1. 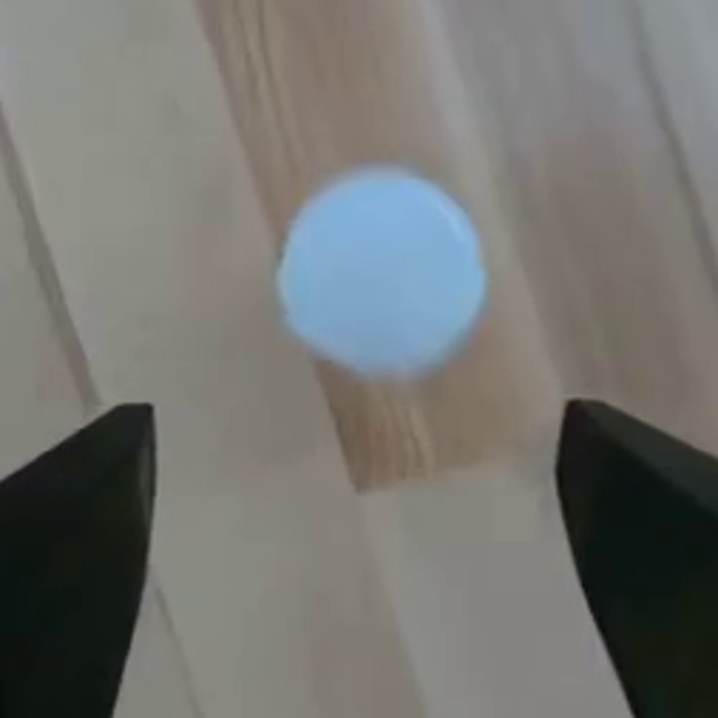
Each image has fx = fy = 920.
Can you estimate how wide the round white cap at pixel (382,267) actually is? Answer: 2.6 cm
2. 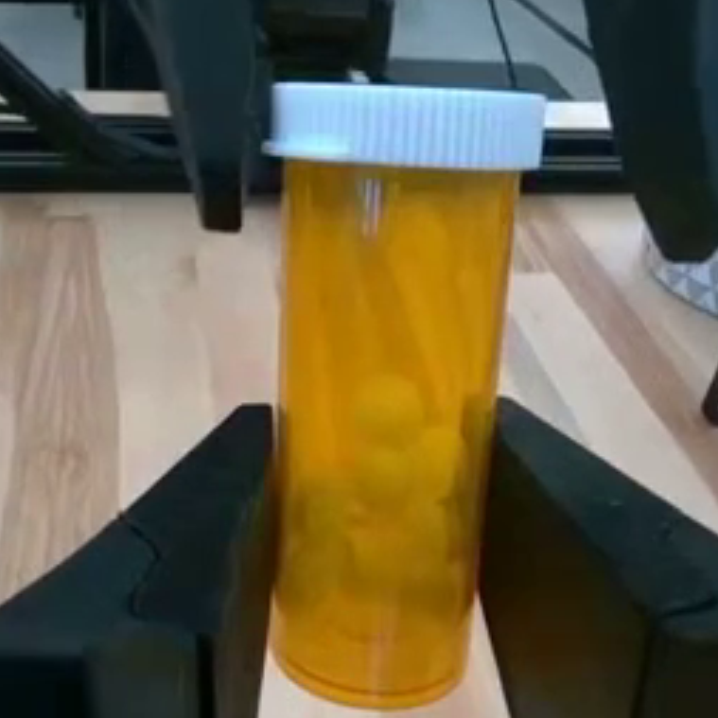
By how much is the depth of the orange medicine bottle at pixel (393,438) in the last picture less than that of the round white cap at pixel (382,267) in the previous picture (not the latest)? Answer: 3.1 cm
